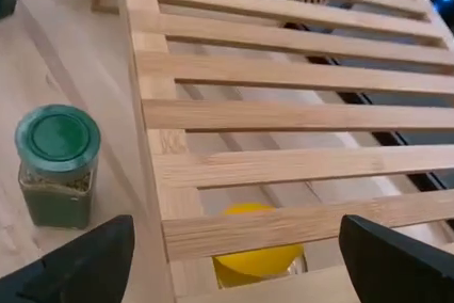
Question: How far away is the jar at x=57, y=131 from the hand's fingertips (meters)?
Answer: Roughly 0.136 meters

